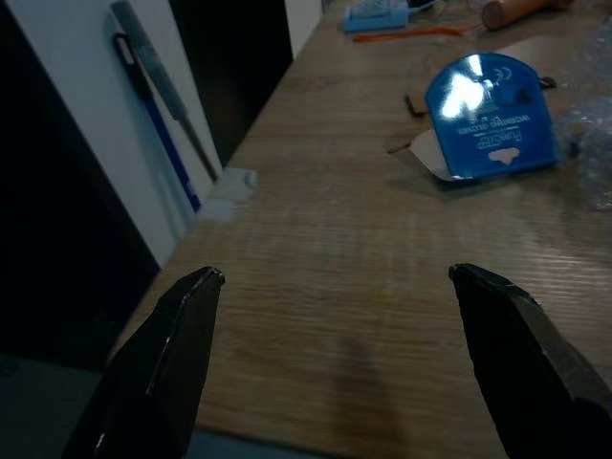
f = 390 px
Input: Which one is closer up, the spot at (x=513, y=15) or the spot at (x=314, y=275)?
Output: spot at (x=314, y=275)
Input: Who's farther from the camera here, the spot at (x=405, y=170) or the spot at (x=329, y=80)?
Output: spot at (x=329, y=80)
Input: Which is at a greater distance from the camera, the spot at (x=290, y=115) or the spot at (x=520, y=100)?
Output: spot at (x=290, y=115)
Input: Range to the spot at (x=529, y=180)? (Unit: cm) No need to be exact. Just the number.
Output: 23
Input: Measure the spot at (x=329, y=80) to the spot at (x=529, y=180), straight line. (Unit: cm) No need to be exact. Just the number.
Output: 21
